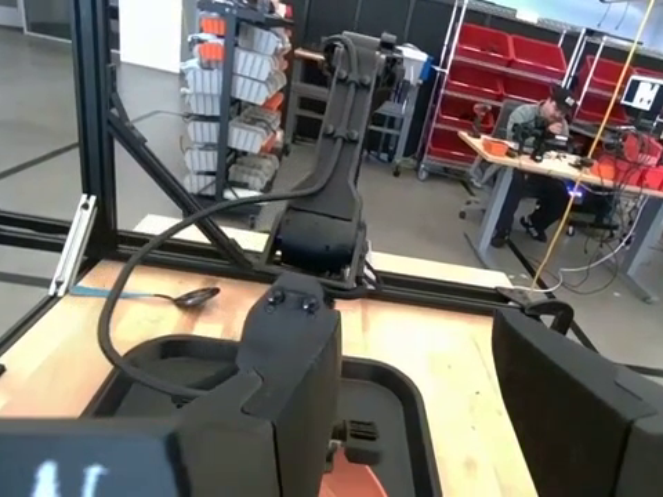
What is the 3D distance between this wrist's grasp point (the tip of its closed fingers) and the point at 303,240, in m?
0.28

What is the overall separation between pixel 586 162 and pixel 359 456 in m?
2.76

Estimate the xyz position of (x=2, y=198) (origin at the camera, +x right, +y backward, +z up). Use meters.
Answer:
(-1.722, -2.491, 0.265)

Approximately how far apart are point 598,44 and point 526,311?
14.368 ft

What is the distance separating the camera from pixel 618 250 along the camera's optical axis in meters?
3.10

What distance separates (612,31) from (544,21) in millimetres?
660

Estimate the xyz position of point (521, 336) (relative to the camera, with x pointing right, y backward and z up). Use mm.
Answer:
(37, -84, -17)

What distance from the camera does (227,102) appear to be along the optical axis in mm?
2445

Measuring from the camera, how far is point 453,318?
73.6 centimetres

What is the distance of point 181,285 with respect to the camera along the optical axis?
27.58 inches

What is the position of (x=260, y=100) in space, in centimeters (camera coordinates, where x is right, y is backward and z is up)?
(-38.6, -250.4, 81.9)

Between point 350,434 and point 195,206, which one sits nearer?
point 350,434

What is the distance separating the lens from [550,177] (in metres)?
2.88

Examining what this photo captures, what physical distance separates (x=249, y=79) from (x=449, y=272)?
1969 mm

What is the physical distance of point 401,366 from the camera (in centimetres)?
60.8

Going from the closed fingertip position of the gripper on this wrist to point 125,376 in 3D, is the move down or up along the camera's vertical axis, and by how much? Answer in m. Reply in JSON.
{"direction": "down", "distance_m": 0.120}

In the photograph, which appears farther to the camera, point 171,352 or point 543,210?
point 543,210

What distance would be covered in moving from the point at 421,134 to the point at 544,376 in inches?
172.59

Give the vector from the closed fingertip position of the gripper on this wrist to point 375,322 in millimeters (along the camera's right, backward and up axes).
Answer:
(49, -586, -96)

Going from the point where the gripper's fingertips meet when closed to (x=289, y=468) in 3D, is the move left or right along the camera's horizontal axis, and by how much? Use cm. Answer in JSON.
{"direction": "left", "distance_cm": 2.7}

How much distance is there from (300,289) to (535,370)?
29.1cm

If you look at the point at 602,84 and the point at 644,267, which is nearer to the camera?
the point at 644,267

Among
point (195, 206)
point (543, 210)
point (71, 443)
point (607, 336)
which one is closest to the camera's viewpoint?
point (71, 443)

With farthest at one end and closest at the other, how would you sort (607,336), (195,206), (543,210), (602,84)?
(602,84) > (543,210) > (607,336) > (195,206)

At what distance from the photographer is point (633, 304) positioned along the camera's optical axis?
276.4 centimetres

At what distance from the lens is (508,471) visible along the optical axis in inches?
18.55

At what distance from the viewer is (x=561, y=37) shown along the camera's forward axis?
3966 mm
